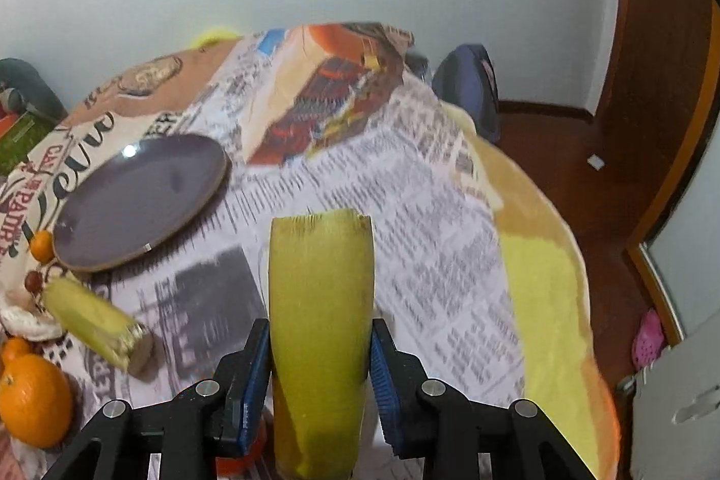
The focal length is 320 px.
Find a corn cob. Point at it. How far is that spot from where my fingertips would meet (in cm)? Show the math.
Where the fingertips would meet: at (318, 339), depth ≈ 12.9 cm
Corn cob: at (321, 323), depth ≈ 9.4 cm
Ahead = object depth - fingertip depth = 9.4 - 12.9 = -3.5 cm
Right of the fingertips ≈ 0.0 cm
Down from the fingertips ≈ -1.5 cm
Distance = √(ahead² + right² + down²) = √((-3.5)² + 0.0² + (-1.5)²) = 3.8 cm
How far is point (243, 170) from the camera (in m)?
0.275
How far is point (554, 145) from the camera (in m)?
1.199
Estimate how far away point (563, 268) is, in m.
0.202
